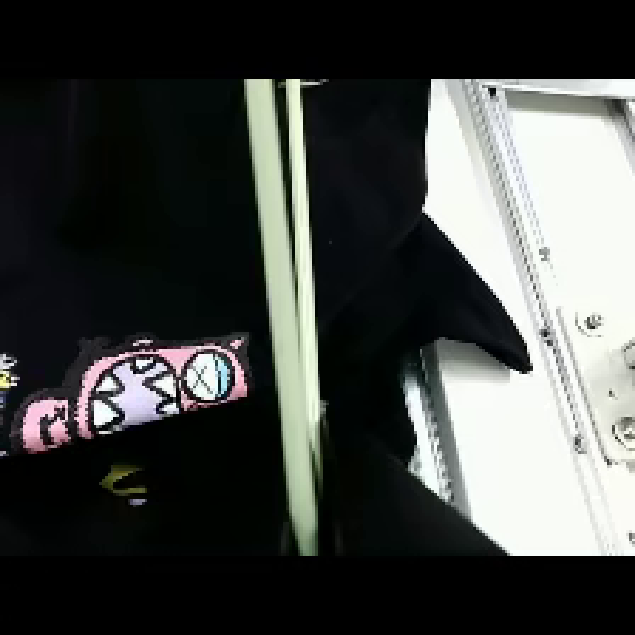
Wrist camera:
**Question:** Which one is less deep in the scene, the spot at pixel (446, 163) or the spot at pixel (386, 432)?
**Answer:** spot at pixel (386, 432)

**Question:** How distant is the spot at pixel (446, 163) from the spot at pixel (386, 432)? [cm]
**Answer:** 20

**Question:** I'm wondering how far the spot at pixel (528, 463) is from the spot at pixel (613, 109). [cm]
**Answer:** 31

